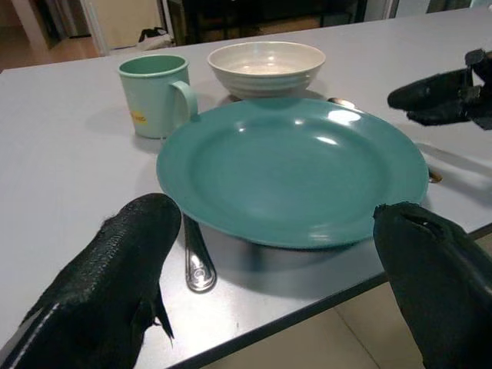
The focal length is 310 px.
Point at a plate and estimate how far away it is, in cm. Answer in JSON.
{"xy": [292, 170], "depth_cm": 30.2}
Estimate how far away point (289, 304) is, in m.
0.207
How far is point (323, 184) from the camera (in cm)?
28.4
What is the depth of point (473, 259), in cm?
6.4
